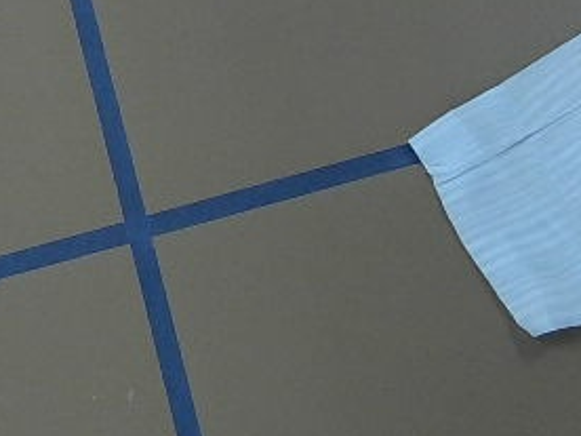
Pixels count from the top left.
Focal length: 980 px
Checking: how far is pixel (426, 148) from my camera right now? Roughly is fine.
~442 millimetres
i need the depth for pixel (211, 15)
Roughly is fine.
~450 millimetres
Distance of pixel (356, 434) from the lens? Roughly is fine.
~423 millimetres
